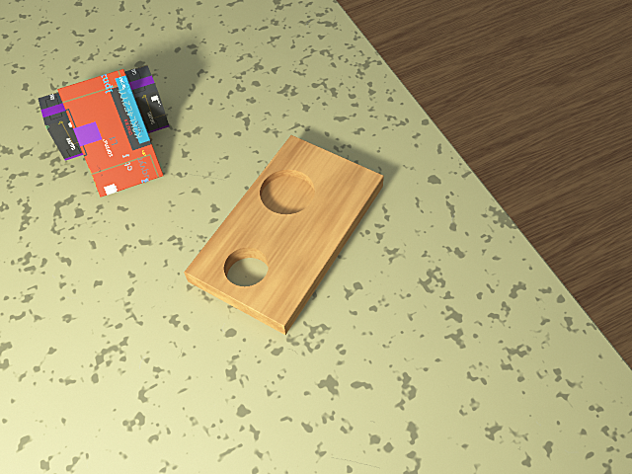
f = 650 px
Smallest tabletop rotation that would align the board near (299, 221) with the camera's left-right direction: 59°
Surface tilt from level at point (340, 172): 0°
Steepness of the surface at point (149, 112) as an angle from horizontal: 90°
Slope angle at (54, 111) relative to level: 0°
